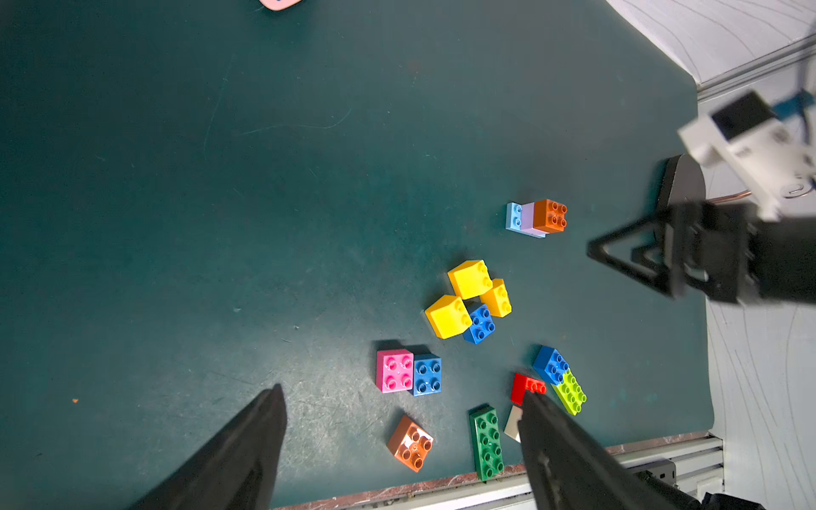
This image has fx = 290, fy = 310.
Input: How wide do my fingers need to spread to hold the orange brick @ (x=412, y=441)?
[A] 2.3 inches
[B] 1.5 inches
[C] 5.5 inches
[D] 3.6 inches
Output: B
